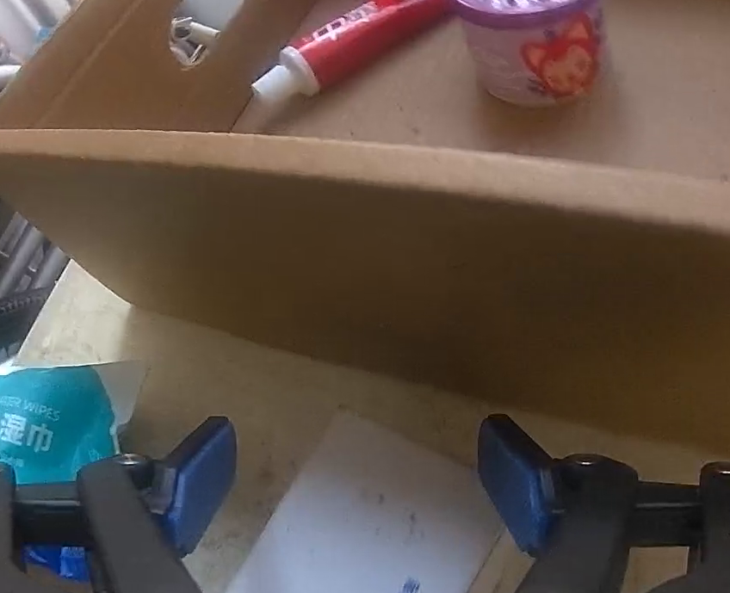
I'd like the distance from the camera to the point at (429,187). About 4.2 inches
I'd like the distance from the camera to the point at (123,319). About 10.3 inches
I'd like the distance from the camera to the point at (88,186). About 5.7 inches
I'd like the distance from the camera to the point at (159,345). About 9.8 inches
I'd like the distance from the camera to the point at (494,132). About 9.8 inches
